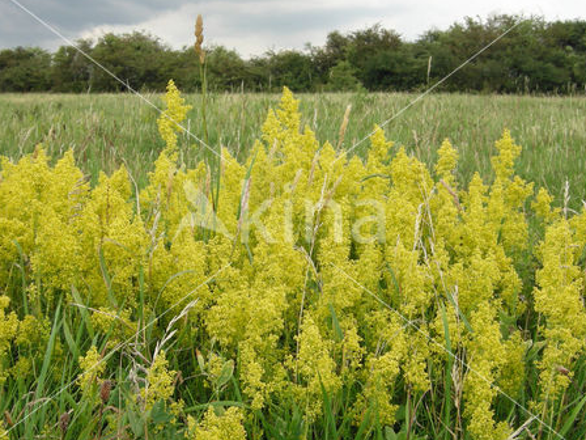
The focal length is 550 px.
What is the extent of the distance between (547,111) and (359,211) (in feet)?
33.9

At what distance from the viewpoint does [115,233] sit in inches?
92.9

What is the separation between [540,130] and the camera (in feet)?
29.4

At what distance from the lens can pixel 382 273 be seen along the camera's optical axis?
2797mm

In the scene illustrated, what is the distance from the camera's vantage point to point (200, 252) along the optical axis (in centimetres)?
242

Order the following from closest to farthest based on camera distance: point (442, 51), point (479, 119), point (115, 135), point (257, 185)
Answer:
1. point (257, 185)
2. point (115, 135)
3. point (479, 119)
4. point (442, 51)

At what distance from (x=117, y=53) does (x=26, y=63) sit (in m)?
19.2

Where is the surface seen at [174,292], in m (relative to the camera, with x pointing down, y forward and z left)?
(0.32, 2.38, 0.52)

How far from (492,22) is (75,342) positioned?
5329cm

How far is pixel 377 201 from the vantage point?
3.06 m

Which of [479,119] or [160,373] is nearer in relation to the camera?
[160,373]

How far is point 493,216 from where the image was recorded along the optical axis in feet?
10.6

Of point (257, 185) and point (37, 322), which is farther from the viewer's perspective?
point (257, 185)

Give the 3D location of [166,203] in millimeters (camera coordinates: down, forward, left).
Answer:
(-88, 2936, 680)

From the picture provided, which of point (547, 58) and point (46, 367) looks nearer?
point (46, 367)

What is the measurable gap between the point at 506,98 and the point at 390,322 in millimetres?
15885

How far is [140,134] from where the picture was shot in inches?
293

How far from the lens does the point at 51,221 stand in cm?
244

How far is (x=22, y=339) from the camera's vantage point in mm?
2149

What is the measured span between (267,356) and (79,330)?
0.79 metres

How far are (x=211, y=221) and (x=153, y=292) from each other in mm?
554

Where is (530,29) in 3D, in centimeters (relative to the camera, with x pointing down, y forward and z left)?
(-1488, 4311, -1854)

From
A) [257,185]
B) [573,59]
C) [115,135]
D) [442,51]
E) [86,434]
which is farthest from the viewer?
[573,59]
